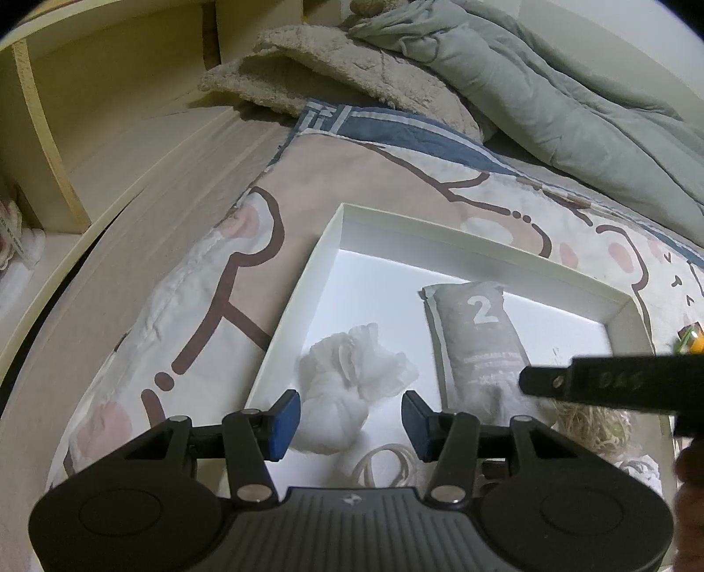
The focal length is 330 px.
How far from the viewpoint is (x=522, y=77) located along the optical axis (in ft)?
1.356

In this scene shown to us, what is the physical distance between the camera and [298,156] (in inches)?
13.72

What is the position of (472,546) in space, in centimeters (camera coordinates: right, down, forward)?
(2.1, 3.9, 4.4)

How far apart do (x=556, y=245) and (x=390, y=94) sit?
31.5 cm

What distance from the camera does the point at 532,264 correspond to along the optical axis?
263mm

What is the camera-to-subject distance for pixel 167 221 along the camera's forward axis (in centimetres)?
31.5

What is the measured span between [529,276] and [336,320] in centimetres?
18.3

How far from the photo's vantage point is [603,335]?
0.900 feet

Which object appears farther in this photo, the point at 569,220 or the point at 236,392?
the point at 569,220

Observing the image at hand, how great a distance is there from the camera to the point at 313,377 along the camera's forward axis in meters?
0.198

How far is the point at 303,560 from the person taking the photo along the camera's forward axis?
4.3 centimetres

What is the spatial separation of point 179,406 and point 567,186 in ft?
2.188

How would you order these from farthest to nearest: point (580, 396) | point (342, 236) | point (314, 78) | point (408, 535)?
point (314, 78) > point (342, 236) > point (580, 396) > point (408, 535)

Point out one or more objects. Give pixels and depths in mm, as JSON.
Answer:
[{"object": "bear-print cover", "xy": [396, 175], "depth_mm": 374}, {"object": "folded fleecy blanket", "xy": [334, 74], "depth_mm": 399}, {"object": "shallow white tray", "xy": [304, 281], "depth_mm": 214}, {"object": "bed", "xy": [185, 263], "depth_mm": 239}, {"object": "rumpled grey-green quilt", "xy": [549, 97], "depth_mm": 431}]

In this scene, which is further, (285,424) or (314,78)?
(314,78)

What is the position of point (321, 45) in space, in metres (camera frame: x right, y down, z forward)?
(-0.044, -0.416, 0.367)

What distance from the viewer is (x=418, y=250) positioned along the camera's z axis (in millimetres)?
282

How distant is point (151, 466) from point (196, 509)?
22 millimetres
